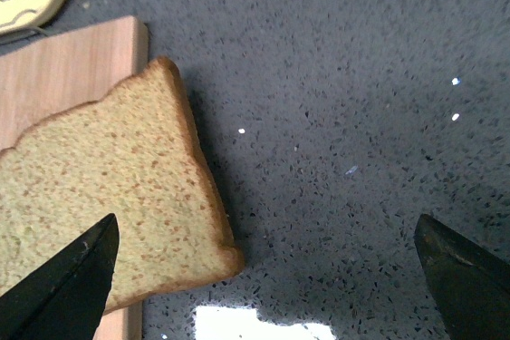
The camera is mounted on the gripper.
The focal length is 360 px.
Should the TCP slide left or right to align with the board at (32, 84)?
left
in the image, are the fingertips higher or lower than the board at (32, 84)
lower
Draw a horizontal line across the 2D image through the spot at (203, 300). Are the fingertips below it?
no
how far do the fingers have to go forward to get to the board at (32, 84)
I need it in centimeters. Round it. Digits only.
15
